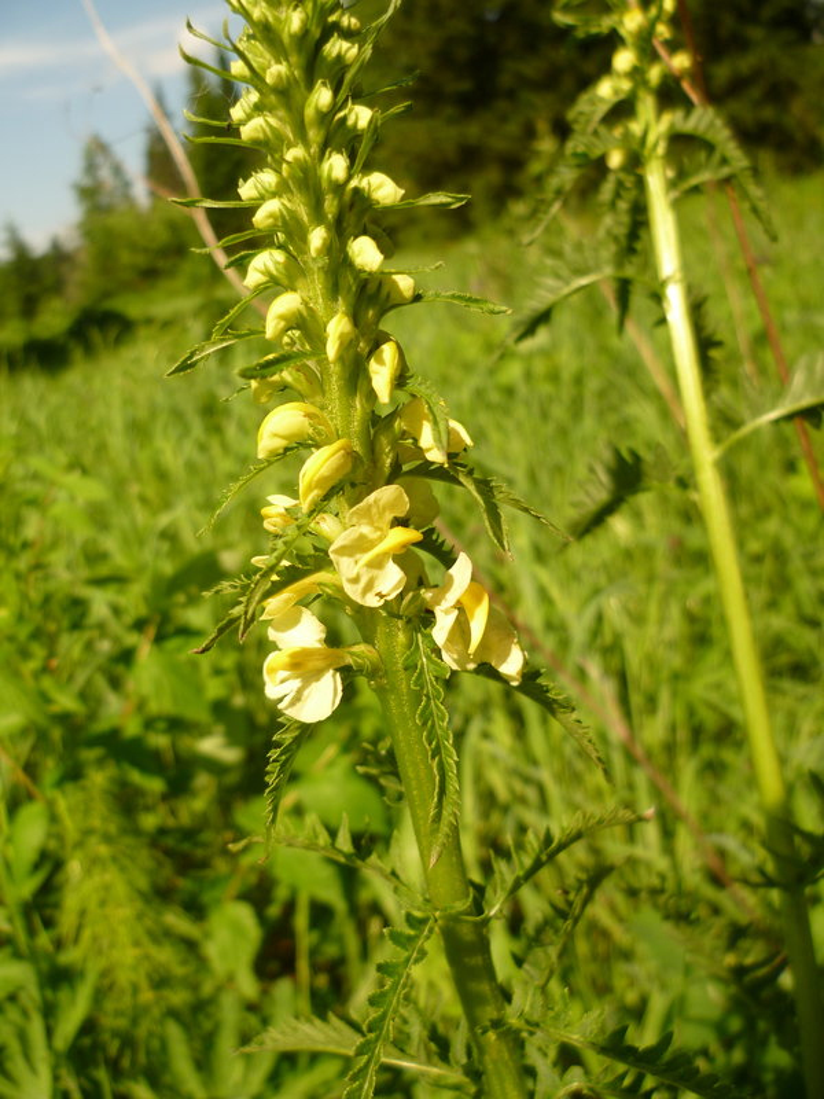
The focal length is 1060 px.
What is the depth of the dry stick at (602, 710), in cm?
39.3
